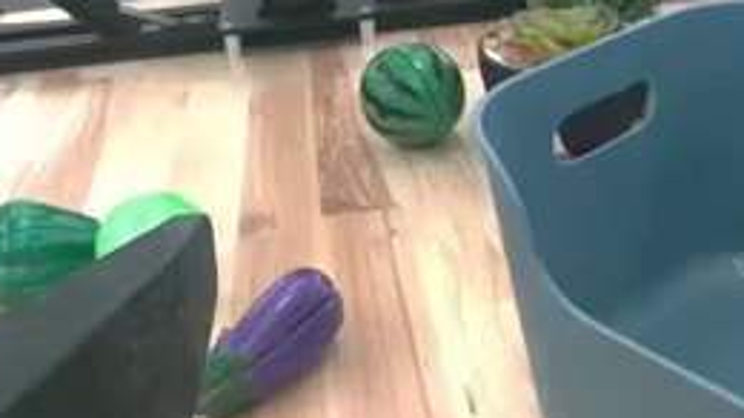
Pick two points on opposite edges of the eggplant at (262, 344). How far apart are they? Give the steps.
Actual size ≈ 3.1 cm
Edges: (241, 322), (296, 380)
Size in the image = √((296 − 241)² + (380 − 322)²) = 80 px
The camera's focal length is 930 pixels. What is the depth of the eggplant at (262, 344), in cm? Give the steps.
Depth = focal length × actual size ÷ size in the image = 930 × 3.1 ÷ 80 = 36.0 cm
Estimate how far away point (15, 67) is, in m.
0.74
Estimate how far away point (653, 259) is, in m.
0.39
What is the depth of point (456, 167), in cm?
53.2
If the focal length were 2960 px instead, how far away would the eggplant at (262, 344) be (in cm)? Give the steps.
Depth = focal length × actual size ÷ size in the image = 2960 × 3.1 ÷ 80 = 114.7 cm
